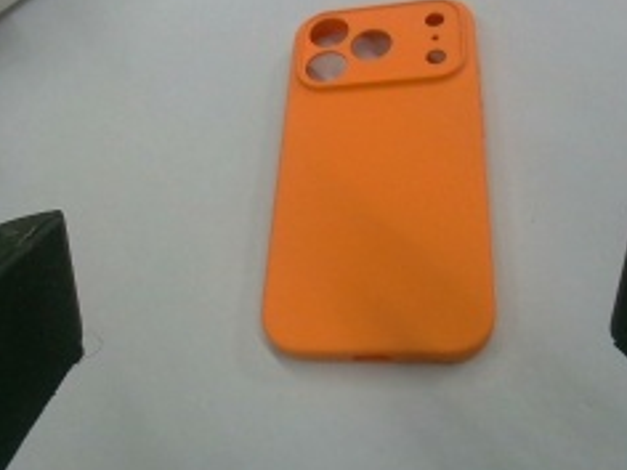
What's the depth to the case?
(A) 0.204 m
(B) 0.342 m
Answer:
A
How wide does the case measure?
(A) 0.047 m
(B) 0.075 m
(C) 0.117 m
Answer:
B
